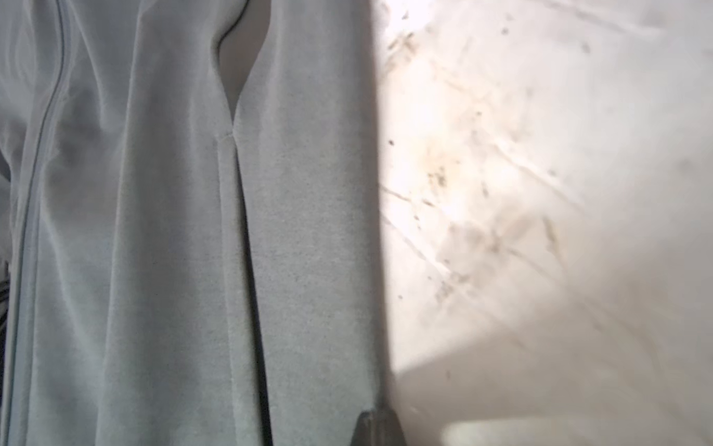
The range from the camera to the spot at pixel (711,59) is 6.0 cm.
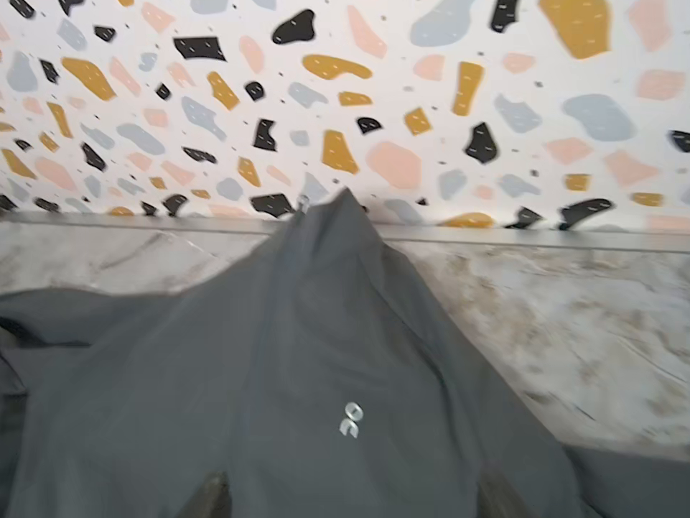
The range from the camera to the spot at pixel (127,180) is 64.5 cm.
